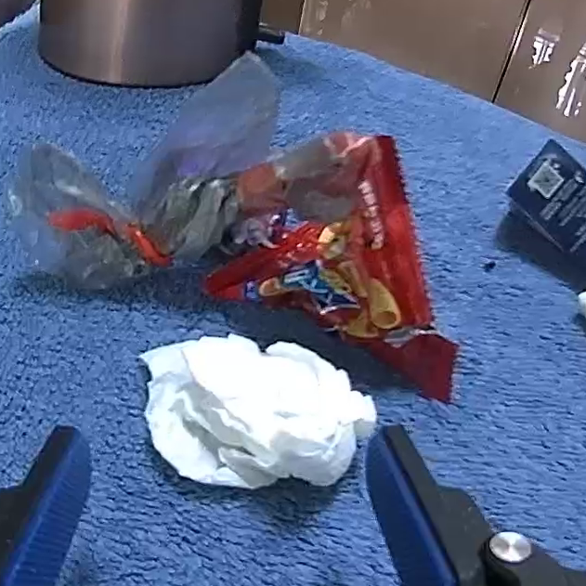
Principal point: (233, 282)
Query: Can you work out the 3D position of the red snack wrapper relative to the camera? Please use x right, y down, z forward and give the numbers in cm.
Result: 3.8, -0.3, 17.9
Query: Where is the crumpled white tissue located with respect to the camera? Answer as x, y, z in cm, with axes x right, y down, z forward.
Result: 0.7, 3.5, 15.6
